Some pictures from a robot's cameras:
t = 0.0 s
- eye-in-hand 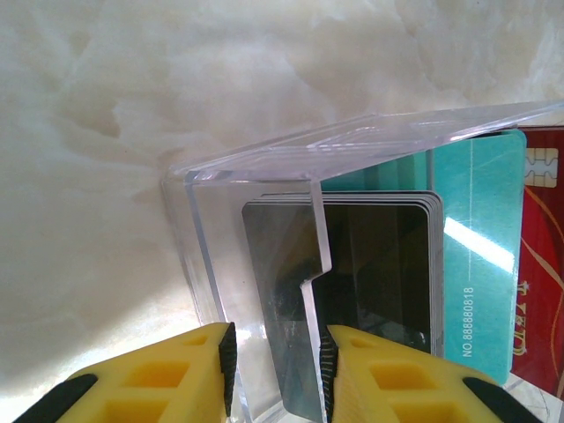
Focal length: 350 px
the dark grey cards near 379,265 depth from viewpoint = 9.2 cm
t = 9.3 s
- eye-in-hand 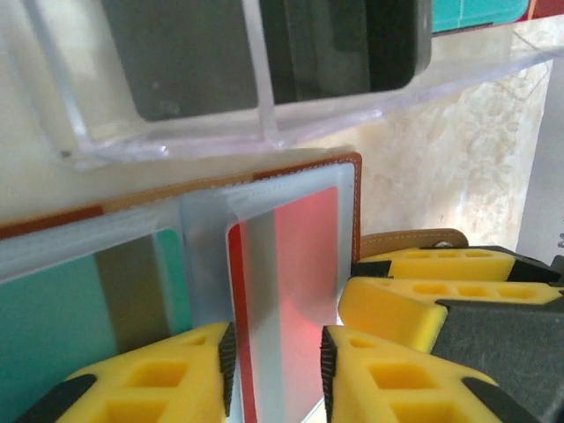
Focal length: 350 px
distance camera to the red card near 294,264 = 11.4 cm
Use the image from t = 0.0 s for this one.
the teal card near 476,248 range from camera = 10.3 cm
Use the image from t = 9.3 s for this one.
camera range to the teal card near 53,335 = 6.6 cm
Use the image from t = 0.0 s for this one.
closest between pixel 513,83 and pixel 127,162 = pixel 127,162
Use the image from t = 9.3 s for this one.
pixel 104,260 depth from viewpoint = 7.0 cm
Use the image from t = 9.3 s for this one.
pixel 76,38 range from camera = 6.8 cm
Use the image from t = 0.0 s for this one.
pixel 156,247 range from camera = 10.2 cm
